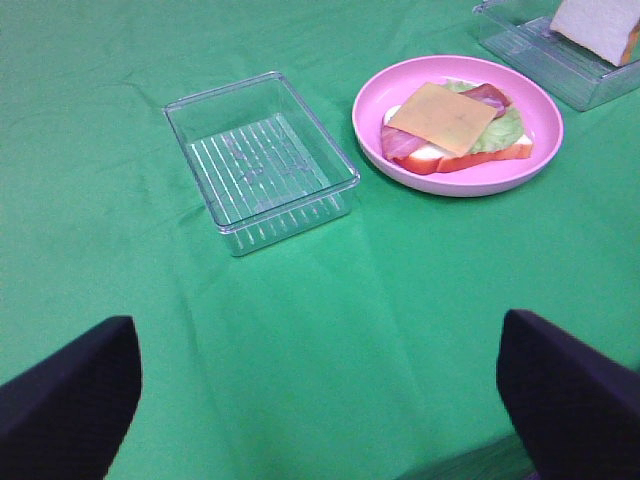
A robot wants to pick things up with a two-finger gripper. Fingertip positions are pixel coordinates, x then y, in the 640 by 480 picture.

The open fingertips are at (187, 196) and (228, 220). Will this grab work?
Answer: No

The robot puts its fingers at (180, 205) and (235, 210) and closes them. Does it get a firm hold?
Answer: No

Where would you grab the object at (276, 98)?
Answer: [[173, 182], [211, 168]]

